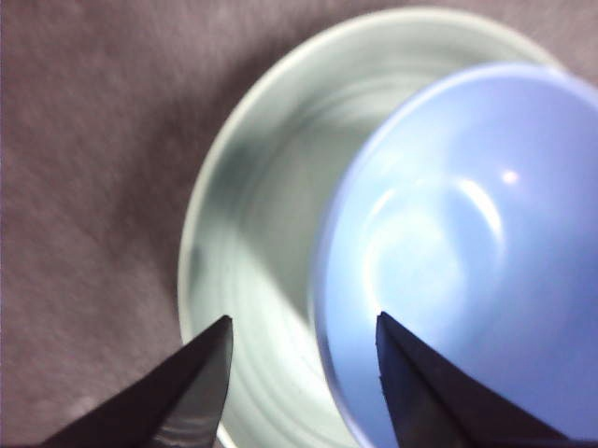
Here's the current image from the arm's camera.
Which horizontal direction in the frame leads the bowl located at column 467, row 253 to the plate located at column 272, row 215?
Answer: left
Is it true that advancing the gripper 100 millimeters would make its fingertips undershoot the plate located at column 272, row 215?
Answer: No
